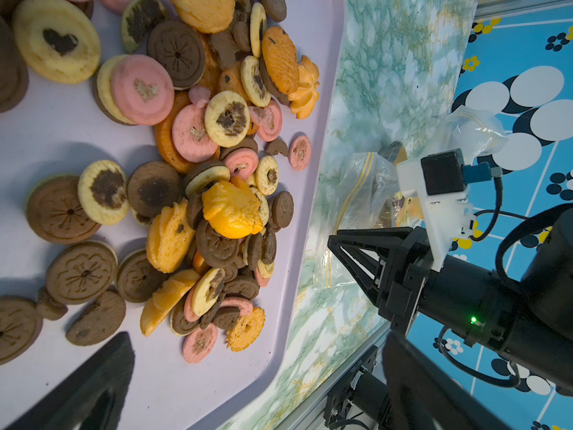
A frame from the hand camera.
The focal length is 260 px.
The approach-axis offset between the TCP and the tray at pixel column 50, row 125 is 2.3 inches.
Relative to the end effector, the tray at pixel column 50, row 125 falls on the left.
